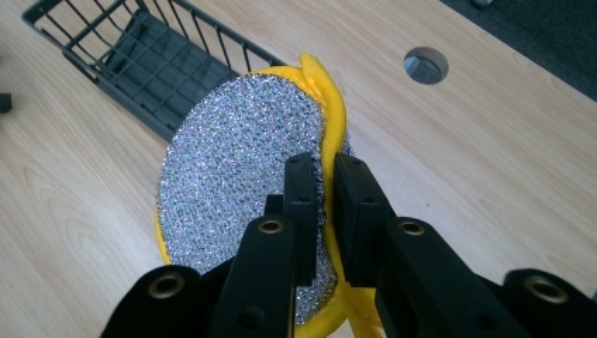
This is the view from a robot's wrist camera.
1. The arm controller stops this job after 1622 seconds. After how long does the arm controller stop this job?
It stops the job after 1622 seconds.
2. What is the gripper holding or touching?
A sparkly silver pad with yellow edging
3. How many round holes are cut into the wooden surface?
There is one round hole in the wooden surface.
4. need distance the basket at (151, 64) to the surface at (59, 116)
Answer in centimeters. Answer in JSON.
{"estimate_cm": 12.0}
5. what is distance between the surface at (196, 51) and the surface at (19, 195)
Answer in centimeters. Answer in JSON.
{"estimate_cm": 22.7}
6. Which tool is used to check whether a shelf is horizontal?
A spirit level
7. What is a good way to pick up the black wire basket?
Grip it firmly by the rim and take care not to snag the fingers between the wires.
8. Quick one: depth of the basket at (151, 64) in centimeters? Answer in JSON.
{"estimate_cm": 30.7}
9. which of the surface at (64, 299) and the surface at (240, 30) does the camera see from farther away
Answer in JSON.
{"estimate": "surface at (240, 30)"}
